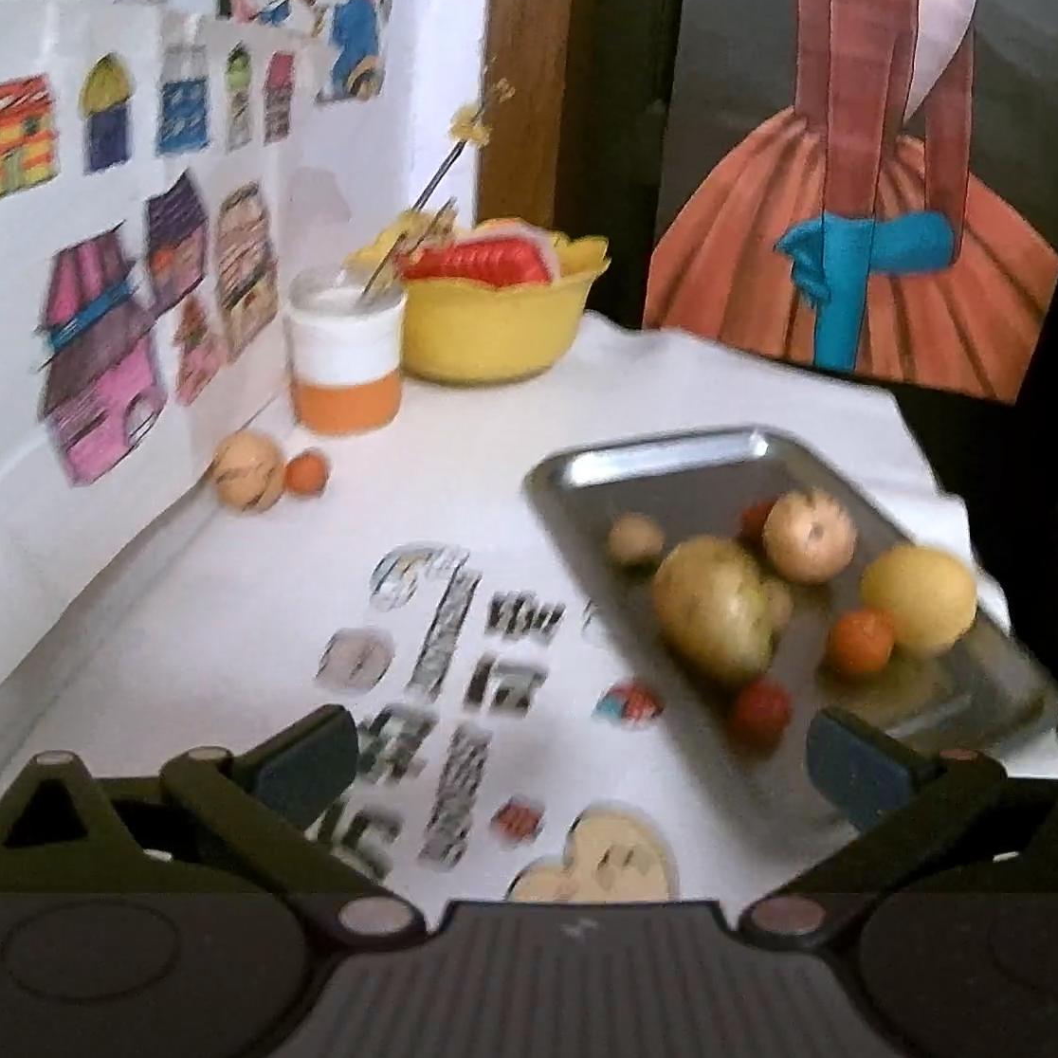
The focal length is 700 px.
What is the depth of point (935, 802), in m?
0.082
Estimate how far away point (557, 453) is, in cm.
46.3
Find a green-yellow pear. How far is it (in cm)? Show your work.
Location: (712, 611)
Edge pixels: (693, 538), (737, 684)
Size in the image = sqrt((737 - 693)^2 + (684 - 538)^2) = 152 px
Actual size ≈ 7.0 cm
Distance from the camera = focal length * actual size / size in the image = 700 * 7.0 / 152 = 32.2 cm
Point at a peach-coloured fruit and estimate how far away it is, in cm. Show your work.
Location: (811, 535)
Edge pixels: (773, 503), (842, 572)
Size in the image = sqrt((842 - 773)^2 + (572 - 503)^2) = 98 px
Actual size ≈ 5.5 cm
Distance from the camera = focal length * actual size / size in the image = 700 * 5.5 / 98 = 39.3 cm
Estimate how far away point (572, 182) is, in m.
0.715
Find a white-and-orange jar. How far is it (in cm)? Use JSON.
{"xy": [343, 349], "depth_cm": 43.5}
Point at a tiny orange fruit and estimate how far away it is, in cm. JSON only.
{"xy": [307, 473], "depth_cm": 40.9}
